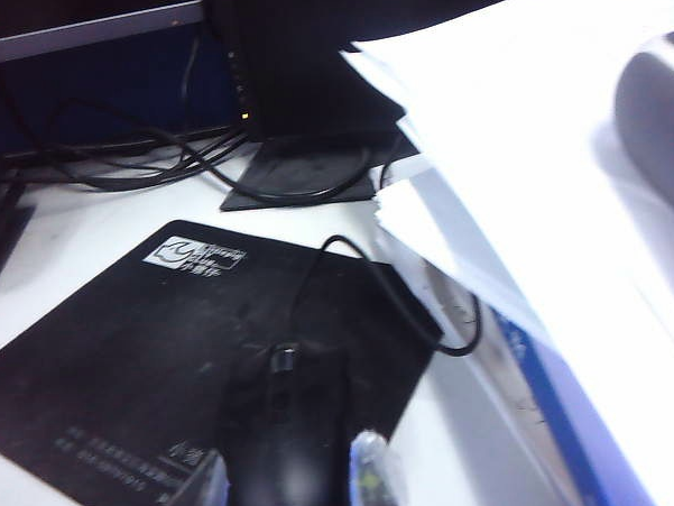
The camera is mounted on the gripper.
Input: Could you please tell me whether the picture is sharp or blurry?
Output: The picture is rather blurry, especially towards the bottom.
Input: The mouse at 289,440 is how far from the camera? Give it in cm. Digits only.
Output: 20.4
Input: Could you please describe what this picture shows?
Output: The picture shows a desk with a computer mouse on a mouse pad, tangled cables, the stand of a monitor and a stack of papers on the right.
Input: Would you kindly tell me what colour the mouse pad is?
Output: The mouse pad is black.
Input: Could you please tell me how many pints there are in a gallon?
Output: There are eight pints in a gallon.
